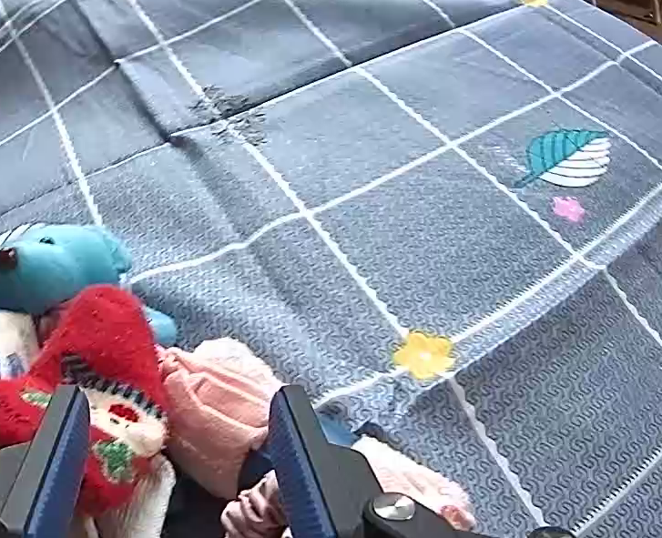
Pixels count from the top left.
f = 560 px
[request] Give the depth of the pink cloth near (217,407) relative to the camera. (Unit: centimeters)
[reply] 18.8
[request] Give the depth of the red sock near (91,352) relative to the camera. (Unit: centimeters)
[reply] 18.3
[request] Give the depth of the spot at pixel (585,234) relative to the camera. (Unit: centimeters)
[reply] 28.5
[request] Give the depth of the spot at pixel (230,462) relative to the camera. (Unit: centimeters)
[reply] 18.4
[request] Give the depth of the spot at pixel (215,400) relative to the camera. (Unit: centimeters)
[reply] 18.9
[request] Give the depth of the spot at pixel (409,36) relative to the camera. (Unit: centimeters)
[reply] 40.9
